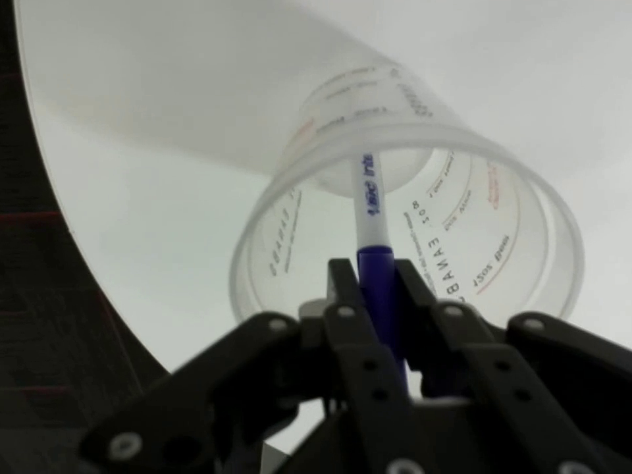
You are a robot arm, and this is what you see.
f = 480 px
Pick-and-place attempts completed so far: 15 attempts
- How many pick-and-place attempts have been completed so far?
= So far, 15 attempts have been completed.
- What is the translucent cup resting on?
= A round white surface
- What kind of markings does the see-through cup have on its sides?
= Printed lettering and curved measuring lines
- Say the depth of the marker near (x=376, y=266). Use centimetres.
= 15.7
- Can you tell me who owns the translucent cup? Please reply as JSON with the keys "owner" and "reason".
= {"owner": null, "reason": "The photo doesn't show who owns the cup."}
